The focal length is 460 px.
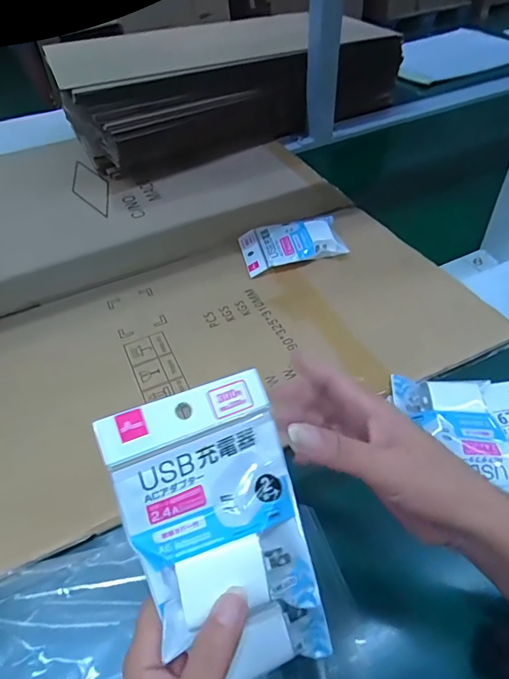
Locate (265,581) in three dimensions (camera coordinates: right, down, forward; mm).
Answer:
(6, 128, 243)

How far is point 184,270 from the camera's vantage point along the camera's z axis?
2.043 ft

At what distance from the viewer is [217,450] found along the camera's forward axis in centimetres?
26.0

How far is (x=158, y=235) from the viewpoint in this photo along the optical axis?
0.69 meters

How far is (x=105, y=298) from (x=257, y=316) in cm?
19.6

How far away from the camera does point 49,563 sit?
330mm

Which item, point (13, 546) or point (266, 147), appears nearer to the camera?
point (13, 546)

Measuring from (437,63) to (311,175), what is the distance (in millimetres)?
985

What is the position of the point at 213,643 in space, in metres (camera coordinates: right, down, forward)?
(-0.019, 0.144, 0.218)

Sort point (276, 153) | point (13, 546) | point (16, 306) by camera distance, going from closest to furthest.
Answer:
point (13, 546) < point (16, 306) < point (276, 153)

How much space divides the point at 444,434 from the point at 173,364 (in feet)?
0.90

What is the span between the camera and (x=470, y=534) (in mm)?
260

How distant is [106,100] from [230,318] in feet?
1.43

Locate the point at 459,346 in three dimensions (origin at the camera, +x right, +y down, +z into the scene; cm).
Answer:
(23.8, 0.9, 53.5)

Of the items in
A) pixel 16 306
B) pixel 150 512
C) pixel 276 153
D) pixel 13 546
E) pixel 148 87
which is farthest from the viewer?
pixel 276 153

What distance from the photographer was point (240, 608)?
0.758 feet

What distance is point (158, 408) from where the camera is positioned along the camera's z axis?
0.833 feet

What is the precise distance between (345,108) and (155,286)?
0.72 meters

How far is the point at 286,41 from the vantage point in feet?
2.61

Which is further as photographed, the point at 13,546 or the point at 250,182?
the point at 250,182

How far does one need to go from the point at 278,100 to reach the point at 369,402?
0.74 meters

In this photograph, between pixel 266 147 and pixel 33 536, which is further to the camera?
pixel 266 147

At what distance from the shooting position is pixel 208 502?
0.849 feet
